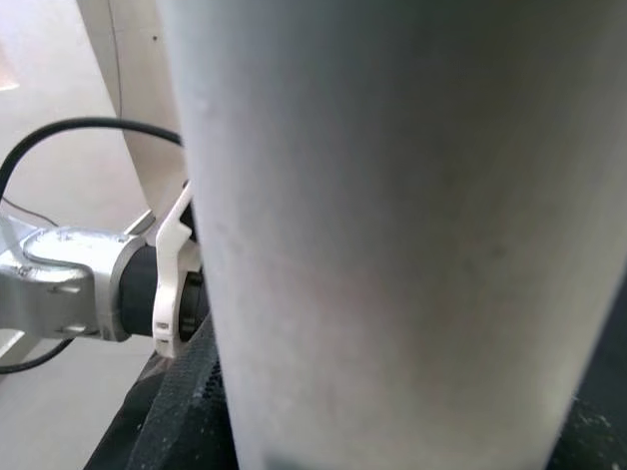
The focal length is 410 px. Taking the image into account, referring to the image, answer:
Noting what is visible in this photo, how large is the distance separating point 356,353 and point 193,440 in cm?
3.1

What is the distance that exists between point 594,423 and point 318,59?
0.231ft

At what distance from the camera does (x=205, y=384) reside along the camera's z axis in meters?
0.066

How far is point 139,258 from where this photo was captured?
248mm

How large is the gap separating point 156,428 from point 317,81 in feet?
0.181

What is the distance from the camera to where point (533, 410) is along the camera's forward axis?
0.056 metres

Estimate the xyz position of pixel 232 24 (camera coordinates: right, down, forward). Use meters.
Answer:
(-0.008, -0.020, 0.038)

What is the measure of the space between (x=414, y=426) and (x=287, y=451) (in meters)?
0.021

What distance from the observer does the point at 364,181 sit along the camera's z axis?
41 mm

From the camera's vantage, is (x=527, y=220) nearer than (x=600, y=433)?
Yes

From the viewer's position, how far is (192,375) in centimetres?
6.7

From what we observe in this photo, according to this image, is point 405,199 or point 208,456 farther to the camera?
point 208,456

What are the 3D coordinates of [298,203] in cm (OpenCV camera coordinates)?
(-0.2, -0.4, 4.4)

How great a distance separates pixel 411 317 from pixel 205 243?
30 millimetres

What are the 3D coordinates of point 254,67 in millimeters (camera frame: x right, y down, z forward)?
(-6, -16, 39)

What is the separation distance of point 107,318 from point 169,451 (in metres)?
0.207

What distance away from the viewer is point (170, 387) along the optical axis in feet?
0.217

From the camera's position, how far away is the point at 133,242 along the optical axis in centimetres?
25.5

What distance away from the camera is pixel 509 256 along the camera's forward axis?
0.043 m

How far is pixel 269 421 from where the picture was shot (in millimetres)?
61

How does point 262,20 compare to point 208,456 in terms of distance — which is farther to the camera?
point 208,456
